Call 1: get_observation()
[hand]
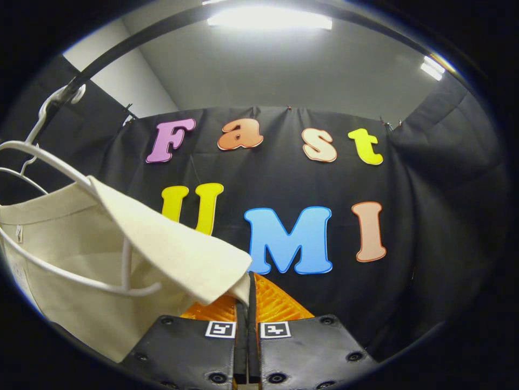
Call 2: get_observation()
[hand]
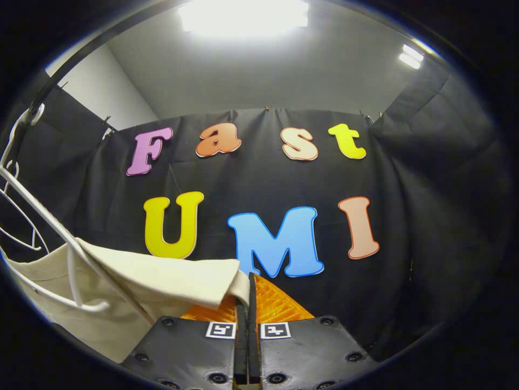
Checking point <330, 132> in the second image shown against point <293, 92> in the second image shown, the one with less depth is point <330, 132> in the second image shown.
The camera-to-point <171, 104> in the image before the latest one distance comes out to 193.9 cm.
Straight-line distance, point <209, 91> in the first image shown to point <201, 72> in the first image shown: 34.2 cm.
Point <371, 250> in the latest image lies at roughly 59.8 cm from the camera.
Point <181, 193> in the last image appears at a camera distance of 68.6 cm.
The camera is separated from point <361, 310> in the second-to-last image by 50.7 cm.
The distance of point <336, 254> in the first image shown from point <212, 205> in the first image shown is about 54.6 cm.
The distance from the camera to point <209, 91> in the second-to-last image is 183.1 cm.
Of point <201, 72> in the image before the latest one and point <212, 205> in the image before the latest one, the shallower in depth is point <212, 205> in the image before the latest one.
